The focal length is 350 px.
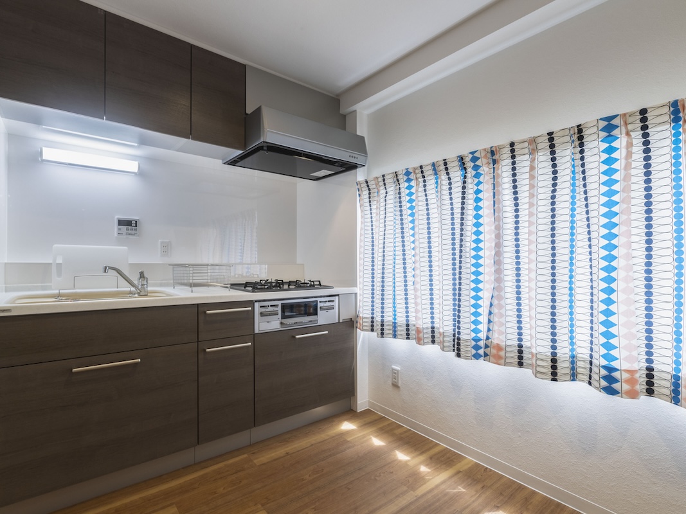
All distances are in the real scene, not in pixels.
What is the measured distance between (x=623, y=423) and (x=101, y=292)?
2.58 meters

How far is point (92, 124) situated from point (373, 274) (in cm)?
188

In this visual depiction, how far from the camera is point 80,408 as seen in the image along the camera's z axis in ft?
4.88

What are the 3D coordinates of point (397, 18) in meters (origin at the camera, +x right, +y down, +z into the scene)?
(0.29, -1.27, 1.89)

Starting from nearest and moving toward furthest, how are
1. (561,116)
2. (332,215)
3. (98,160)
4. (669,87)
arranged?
(669,87) → (561,116) → (98,160) → (332,215)

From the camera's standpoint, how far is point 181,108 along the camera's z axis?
195cm

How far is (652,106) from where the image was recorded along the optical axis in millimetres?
1399

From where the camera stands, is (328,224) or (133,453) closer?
(133,453)

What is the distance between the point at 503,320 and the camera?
72.2 inches

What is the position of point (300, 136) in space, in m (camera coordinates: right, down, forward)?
(-0.27, -0.75, 2.16)

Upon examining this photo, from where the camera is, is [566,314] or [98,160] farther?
[98,160]

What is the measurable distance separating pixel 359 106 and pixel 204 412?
2275 millimetres

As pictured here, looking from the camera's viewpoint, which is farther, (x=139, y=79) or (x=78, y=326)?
(x=139, y=79)

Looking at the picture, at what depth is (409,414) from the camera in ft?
7.84

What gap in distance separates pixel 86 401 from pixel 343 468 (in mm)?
1305

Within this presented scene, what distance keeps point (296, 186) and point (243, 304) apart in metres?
1.35

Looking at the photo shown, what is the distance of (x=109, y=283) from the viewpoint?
2046mm

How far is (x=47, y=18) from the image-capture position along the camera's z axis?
1.56 m

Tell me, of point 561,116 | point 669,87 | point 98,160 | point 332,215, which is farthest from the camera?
point 332,215

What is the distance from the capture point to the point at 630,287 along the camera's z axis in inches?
56.8

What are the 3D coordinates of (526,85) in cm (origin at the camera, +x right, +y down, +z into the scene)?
(94, -88, 184)

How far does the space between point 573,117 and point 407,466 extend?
195cm

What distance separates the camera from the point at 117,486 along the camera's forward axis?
5.44ft
